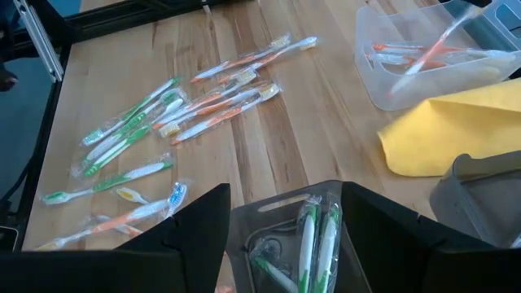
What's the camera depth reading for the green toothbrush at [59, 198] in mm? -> 375mm
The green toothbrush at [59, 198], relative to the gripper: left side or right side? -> left
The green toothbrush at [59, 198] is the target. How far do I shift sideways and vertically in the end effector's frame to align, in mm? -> 309mm left and 145mm down
